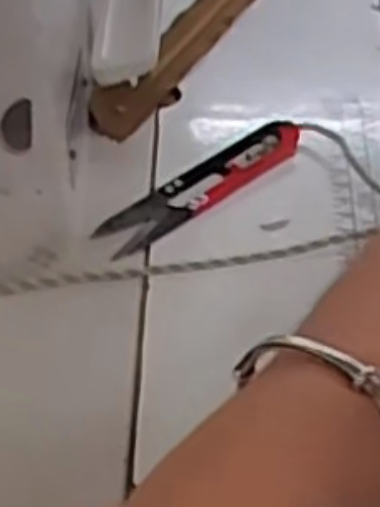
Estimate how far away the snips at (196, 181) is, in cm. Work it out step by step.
Edge pixels: (99, 237), (288, 120)
Real span ~ 9.3 cm
Apparent span = sqrt((288 - 99)**2 + (237 - 120)**2) = 222 px
Focal length ~ 1030 px
Depth = focal length * real span / apparent span = 1030 * 9.3 / 222 = 43.1 cm
